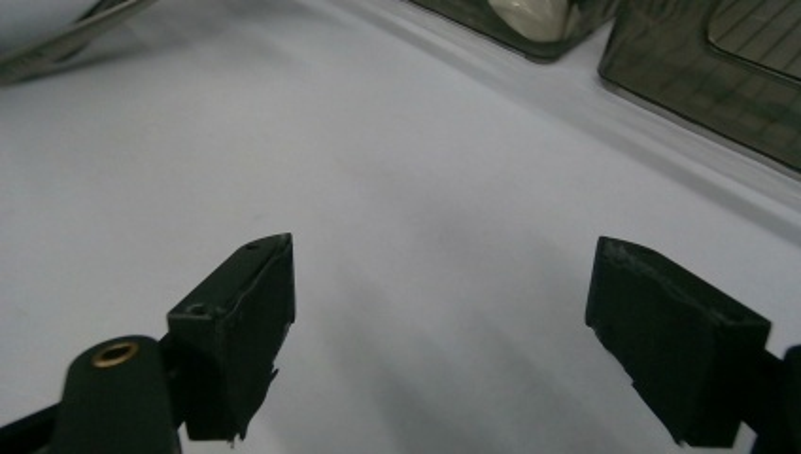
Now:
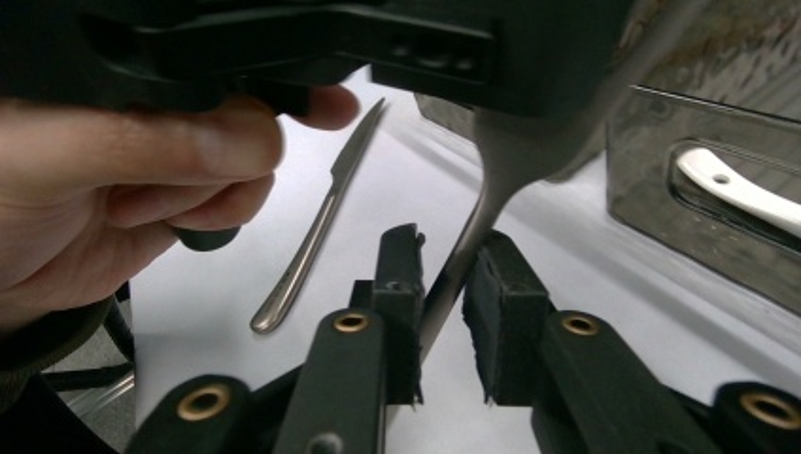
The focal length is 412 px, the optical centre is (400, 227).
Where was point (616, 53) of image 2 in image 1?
moved
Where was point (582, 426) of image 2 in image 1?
on the gripper
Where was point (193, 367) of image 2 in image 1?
out of view
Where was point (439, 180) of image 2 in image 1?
out of view
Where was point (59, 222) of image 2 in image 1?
out of view
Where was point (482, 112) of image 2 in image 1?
moved
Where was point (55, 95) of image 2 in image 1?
out of view
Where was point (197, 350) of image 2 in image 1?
out of view
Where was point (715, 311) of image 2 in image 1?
[410, 24]
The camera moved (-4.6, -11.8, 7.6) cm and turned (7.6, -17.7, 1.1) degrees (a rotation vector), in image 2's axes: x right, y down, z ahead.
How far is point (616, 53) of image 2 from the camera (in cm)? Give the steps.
In image 1: it moved, so can't triangulate
Depth ≈ 4.9 cm
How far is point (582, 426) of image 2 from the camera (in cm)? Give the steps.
In image 1: it moves with the camera, so can't triangulate
Depth ≈ 6.4 cm
